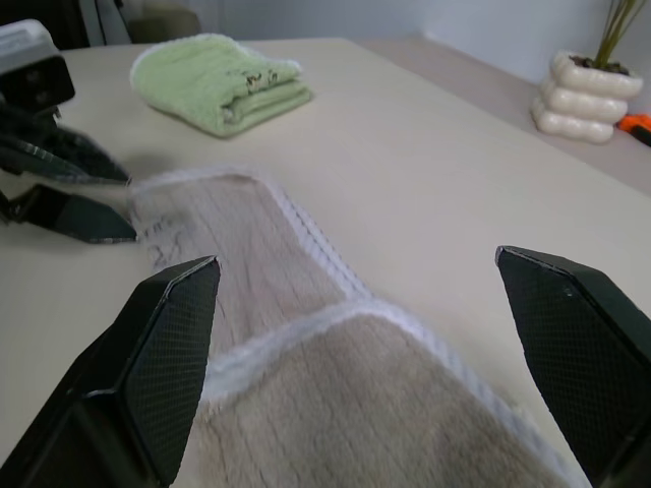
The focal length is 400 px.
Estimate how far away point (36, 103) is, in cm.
22.7
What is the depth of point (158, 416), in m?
0.06
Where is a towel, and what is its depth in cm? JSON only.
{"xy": [201, 78], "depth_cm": 42.0}
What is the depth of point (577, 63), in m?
0.48
